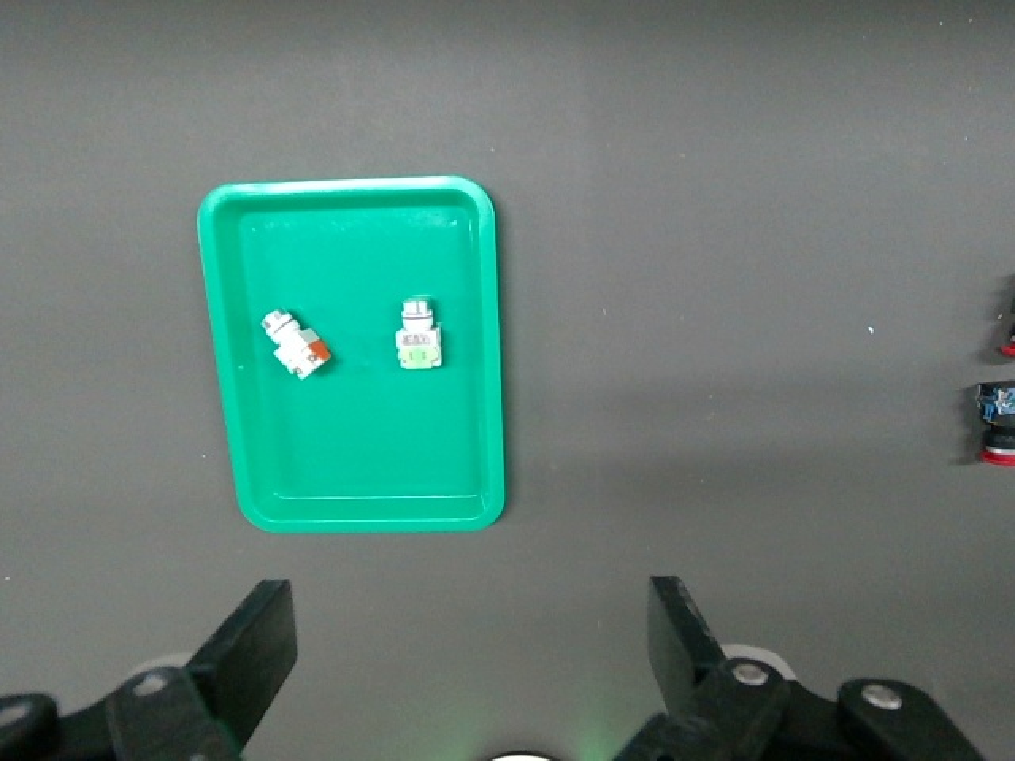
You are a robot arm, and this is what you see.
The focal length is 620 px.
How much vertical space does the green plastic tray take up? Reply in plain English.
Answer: I'd say 2.8 centimetres.
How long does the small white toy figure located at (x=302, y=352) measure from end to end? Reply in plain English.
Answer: Maybe 6.5 centimetres.
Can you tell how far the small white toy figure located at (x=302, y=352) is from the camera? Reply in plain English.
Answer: 55.8 centimetres, roughly.
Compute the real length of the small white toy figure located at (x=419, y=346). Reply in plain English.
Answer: About 6.5 centimetres, I think.
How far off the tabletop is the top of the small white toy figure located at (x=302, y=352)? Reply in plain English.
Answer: It reaches 3.6 centimetres.
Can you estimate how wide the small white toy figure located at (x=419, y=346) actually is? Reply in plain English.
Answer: It's about 3.9 centimetres across.
